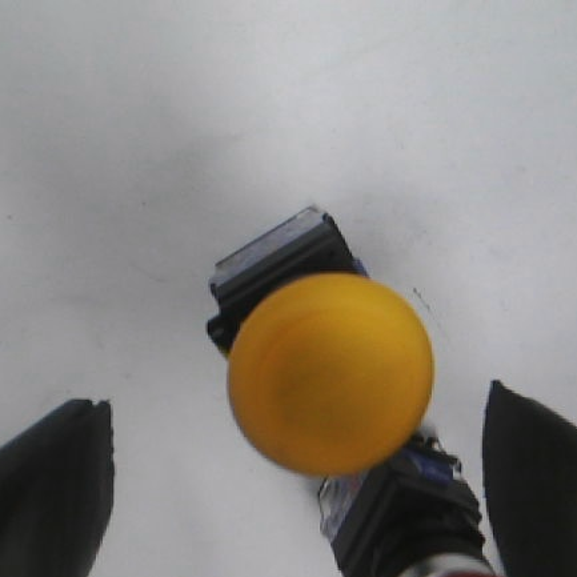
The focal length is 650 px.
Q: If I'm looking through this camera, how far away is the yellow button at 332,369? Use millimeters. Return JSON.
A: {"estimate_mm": 116}
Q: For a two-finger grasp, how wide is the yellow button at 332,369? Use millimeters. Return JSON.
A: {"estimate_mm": 37}
